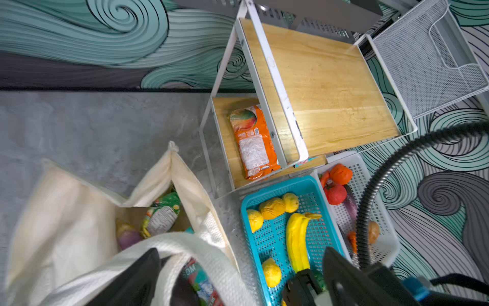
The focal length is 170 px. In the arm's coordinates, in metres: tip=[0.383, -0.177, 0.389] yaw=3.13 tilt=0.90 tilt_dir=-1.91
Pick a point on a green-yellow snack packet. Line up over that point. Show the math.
Green-yellow snack packet: at (161, 214)
Going straight down, the gripper lands at: (180, 234)
Error right in the picture ≈ -0.047 m
Error up in the picture ≈ 0.036 m
Picture right, in the arm's axes = (cos(yaw), sin(yaw)) = (cos(3.13), sin(3.13)) = (-1.000, 0.012)
Picture up, in the arm's axes = (-sin(yaw), cos(yaw)) = (-0.012, -1.000)
Move = error right * picture right + error up * picture up = -0.047 * (-1.000, 0.012) + 0.036 * (-0.012, -1.000) = (0.047, -0.037) m
Goal = tip + move = (0.383, -0.177) + (0.047, -0.037) = (0.430, -0.214) m
Length of the move = sqrt(0.047^2 + (-0.037)^2) = 0.060 m
Already lined up (within 0.02 m)? 0.060 >= 0.02, so no
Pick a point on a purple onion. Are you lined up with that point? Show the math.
Purple onion: at (128, 237)
Going straight down, the gripper lands at: (180, 234)
Error right in the picture ≈ -0.095 m
Error up in the picture ≈ -0.001 m
Picture right, in the arm's axes = (cos(yaw), sin(yaw)) = (cos(3.13), sin(3.13)) = (-1.000, 0.012)
Picture up, in the arm's axes = (-sin(yaw), cos(yaw)) = (-0.012, -1.000)
Move = error right * picture right + error up * picture up = -0.095 * (-1.000, 0.012) + (-0.001) * (-0.012, -1.000) = (0.095, 0.000) m
Goal = tip + move = (0.383, -0.177) + (0.095, 0.000) = (0.478, -0.177) m
Length of the move = sqrt(0.095^2 + 0.000^2) = 0.095 m
Lined up (within 0.02 m)? 0.095 >= 0.02, so no
